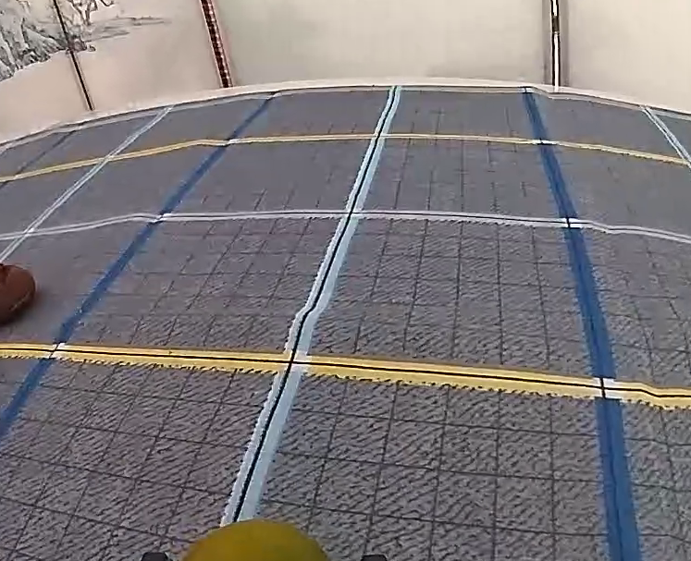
[request] Does the spot at pixel (568,429) lie farther from the camera than the spot at pixel (629,268)? True or false?
[reply] false
[request] How far is the spot at pixel (137,54) away from the spot at pixel (436,185)? Roughly is fine.
[reply] 89 cm
[request] What is the Euclidean distance between the spot at pixel (629,268) and the spot at pixel (568,429)? Roughly is fine.
[reply] 10 cm
[request] What's the depth of the spot at pixel (388,49) in this frame? Roughly is fine.
[reply] 79 cm
[request] Can you tell how far the spot at pixel (201,548) is from the camera? Roughly is fine.
[reply] 10 cm
[request] Please determine how far apart the spot at pixel (201,548) and the spot at pixel (388,49) are. Roughly is fine.
[reply] 80 cm
[request] How much farther off is the spot at pixel (137,54) than the spot at pixel (436,185)? Roughly is fine.
[reply] 67 cm
[request] What's the camera depth reading for the spot at pixel (361,496)? Roughly is fine.
[reply] 15 cm
